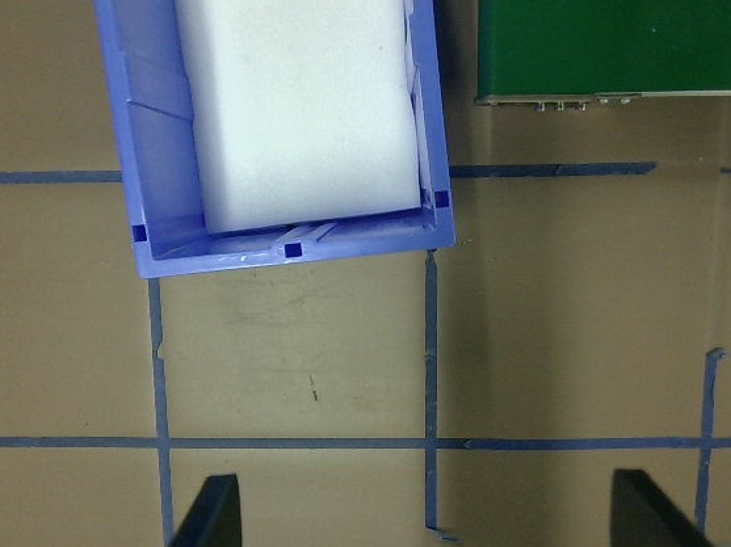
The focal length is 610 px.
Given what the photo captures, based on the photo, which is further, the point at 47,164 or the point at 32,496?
the point at 32,496

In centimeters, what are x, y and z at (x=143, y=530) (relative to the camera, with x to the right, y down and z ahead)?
(-20.6, 24.0, 57.0)

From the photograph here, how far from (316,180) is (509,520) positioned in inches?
13.61

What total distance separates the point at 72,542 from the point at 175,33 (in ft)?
1.540

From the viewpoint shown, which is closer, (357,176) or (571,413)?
(357,176)

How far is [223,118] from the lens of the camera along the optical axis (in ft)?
1.527

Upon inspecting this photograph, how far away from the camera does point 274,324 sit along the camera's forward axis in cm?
53.0

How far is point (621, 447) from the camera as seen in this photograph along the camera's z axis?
20.74 inches

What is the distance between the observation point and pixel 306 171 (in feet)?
1.544

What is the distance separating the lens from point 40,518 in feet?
1.888

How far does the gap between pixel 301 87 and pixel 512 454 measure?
35.8 cm

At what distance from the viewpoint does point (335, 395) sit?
536 millimetres

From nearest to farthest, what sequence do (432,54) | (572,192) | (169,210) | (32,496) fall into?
(432,54) < (169,210) < (572,192) < (32,496)

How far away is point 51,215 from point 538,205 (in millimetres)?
414

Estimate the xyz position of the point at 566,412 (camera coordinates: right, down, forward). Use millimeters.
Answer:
(174, 121, 525)

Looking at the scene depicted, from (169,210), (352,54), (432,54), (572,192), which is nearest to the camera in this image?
(432,54)

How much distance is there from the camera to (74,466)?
0.564 metres

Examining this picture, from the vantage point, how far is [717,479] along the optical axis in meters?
0.525

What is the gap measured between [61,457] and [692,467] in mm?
566

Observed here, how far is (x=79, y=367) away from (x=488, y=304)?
36.7cm

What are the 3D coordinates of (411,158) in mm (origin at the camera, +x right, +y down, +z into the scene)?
(35, -89, 465)

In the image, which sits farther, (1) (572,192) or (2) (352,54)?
(1) (572,192)

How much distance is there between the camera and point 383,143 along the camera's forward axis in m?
0.465
